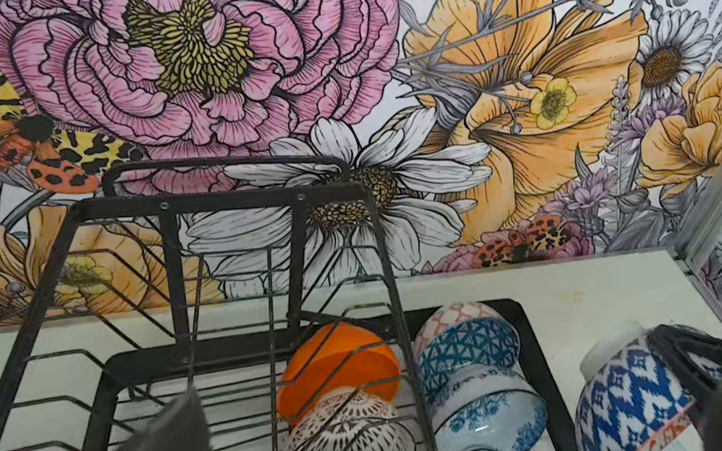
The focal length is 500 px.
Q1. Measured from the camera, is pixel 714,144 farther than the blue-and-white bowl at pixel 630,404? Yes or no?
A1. yes

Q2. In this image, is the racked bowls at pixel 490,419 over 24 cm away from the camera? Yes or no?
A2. yes

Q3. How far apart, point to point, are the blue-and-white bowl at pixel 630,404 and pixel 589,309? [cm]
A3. 44

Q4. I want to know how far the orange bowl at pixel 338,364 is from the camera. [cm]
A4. 49

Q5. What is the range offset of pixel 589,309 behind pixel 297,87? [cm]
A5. 18

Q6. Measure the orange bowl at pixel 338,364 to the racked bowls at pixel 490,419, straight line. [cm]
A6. 17

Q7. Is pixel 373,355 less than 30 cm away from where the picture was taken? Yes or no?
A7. no

